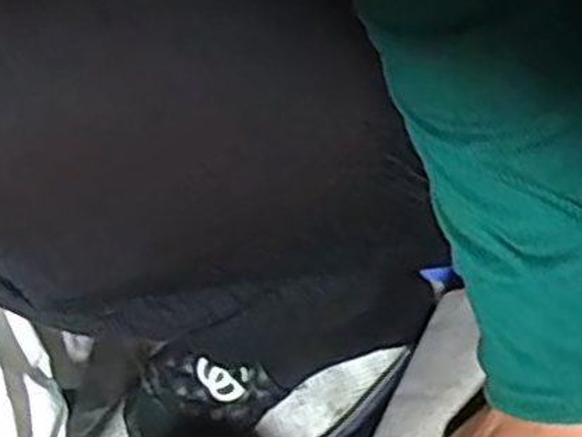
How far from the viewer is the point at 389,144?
39.6 centimetres

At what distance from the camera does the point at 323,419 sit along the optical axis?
715mm

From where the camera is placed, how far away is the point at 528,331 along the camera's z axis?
38.6 cm

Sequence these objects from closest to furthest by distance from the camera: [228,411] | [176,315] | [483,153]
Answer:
[483,153]
[176,315]
[228,411]

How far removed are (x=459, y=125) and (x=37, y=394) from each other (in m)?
0.263

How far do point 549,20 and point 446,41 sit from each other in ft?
0.125

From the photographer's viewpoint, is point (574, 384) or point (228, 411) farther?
point (228, 411)

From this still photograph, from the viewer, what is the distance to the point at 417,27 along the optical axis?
0.351 metres

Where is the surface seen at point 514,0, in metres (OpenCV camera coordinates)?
(0.084, -0.083, 0.339)

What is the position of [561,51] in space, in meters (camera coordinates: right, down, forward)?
(0.103, -0.065, 0.346)

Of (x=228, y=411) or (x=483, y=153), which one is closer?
(x=483, y=153)

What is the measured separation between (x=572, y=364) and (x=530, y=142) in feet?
0.317

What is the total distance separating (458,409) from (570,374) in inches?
4.33

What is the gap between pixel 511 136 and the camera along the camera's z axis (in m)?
0.365

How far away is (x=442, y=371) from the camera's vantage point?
1.654 ft

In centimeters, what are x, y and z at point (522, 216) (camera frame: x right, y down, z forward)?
(9.6, -0.1, 37.7)

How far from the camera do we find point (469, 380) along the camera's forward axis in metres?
0.494

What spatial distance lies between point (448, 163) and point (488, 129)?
23mm

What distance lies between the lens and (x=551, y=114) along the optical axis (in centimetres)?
35.8

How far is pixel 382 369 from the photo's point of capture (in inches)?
29.19

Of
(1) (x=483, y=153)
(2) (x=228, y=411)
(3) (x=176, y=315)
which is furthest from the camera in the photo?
(2) (x=228, y=411)

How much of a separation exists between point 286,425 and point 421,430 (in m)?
0.246
